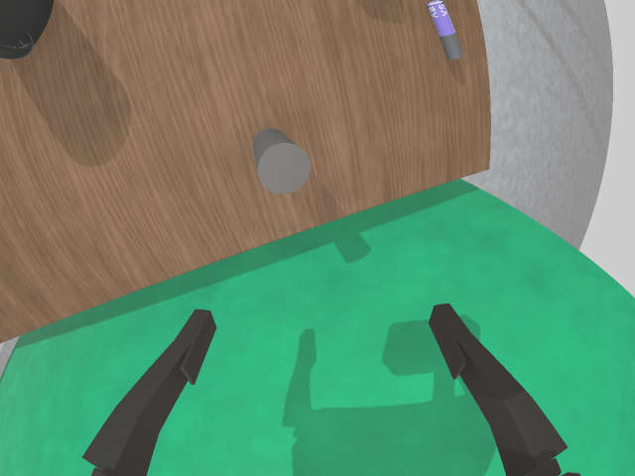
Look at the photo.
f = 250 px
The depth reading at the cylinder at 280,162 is 12.8 cm.
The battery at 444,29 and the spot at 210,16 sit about 21.2 cm from each other.
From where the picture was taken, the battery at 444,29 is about 16.2 cm away.
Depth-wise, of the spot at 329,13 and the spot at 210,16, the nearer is the spot at 210,16.
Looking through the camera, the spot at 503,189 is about 126.6 cm away.
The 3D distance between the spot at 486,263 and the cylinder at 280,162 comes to 21.7 cm.
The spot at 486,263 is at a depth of 21.2 cm.
